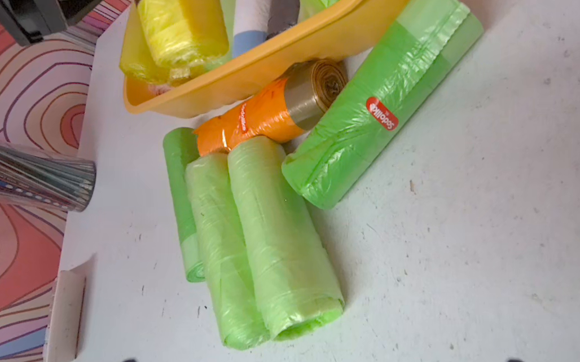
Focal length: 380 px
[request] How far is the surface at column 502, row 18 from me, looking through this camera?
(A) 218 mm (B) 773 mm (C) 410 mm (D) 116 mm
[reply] (A) 218 mm
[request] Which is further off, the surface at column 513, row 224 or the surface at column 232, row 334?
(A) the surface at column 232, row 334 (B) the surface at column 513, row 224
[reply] (A) the surface at column 232, row 334
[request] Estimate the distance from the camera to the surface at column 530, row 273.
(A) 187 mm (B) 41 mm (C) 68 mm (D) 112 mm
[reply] (A) 187 mm
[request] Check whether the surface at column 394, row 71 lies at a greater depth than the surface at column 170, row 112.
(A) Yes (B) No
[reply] (B) No
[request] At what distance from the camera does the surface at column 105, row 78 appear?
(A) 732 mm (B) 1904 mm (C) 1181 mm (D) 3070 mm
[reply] (A) 732 mm
